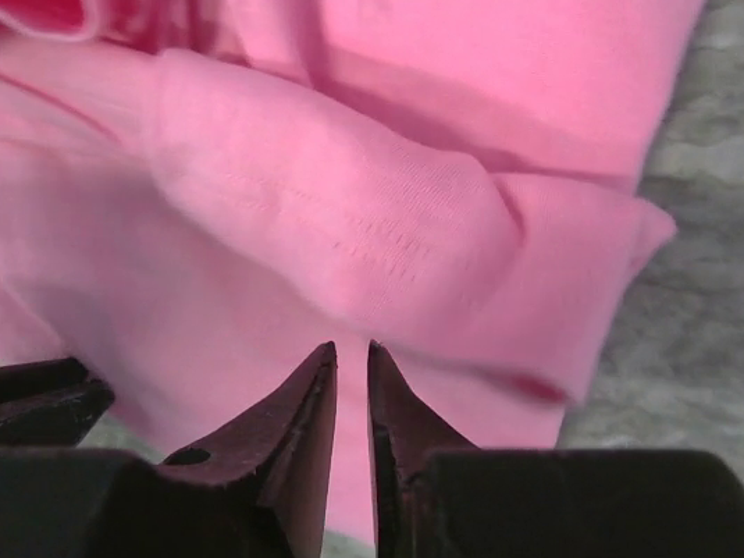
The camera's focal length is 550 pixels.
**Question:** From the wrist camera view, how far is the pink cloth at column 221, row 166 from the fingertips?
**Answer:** ~2.4 inches.

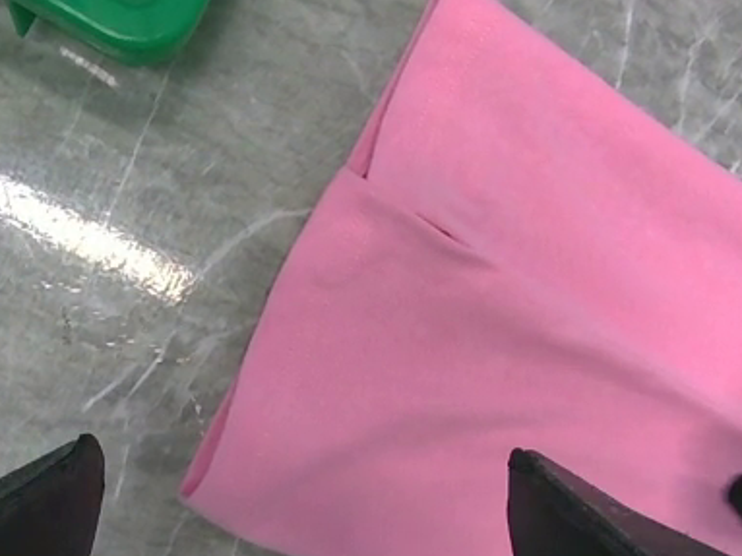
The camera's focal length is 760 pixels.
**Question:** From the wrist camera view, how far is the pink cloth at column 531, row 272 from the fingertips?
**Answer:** ~7.4 inches.

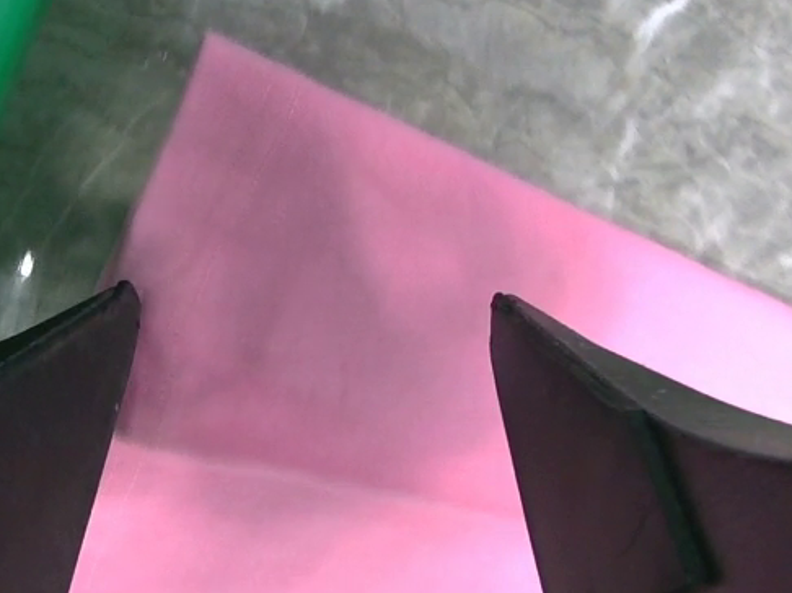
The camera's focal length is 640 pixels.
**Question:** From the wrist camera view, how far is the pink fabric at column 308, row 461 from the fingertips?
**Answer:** ~2.2 inches.

